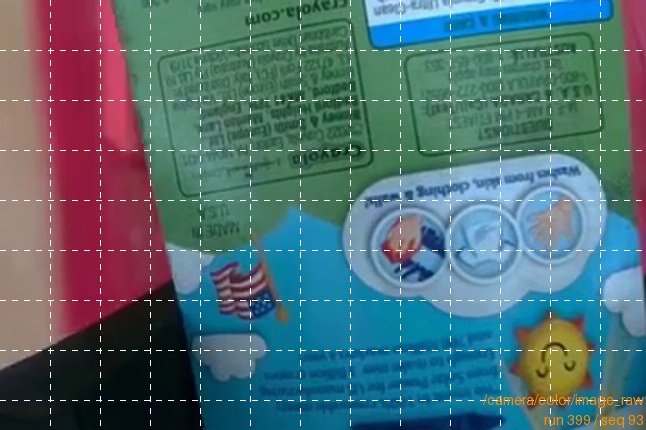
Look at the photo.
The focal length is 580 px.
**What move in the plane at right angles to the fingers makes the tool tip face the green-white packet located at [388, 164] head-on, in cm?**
About 0.5 cm left and 3.1 cm up.

